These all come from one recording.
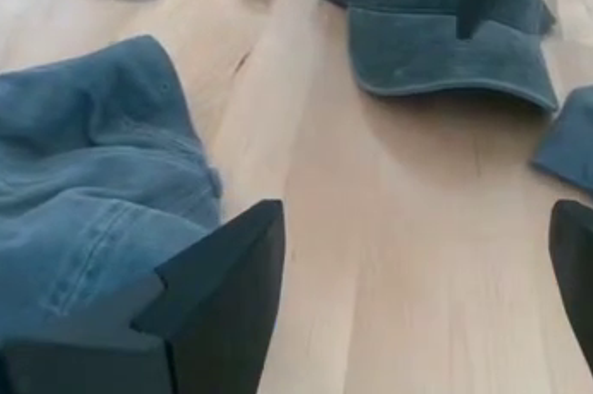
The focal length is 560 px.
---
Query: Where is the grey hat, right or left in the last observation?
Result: Right
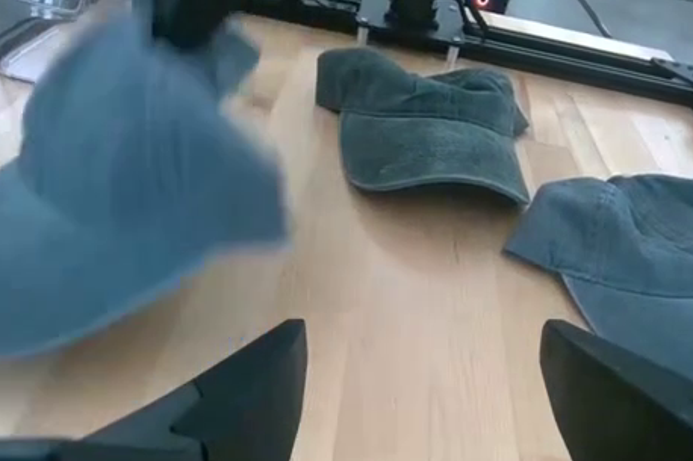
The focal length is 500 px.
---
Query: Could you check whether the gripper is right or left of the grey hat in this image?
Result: Right
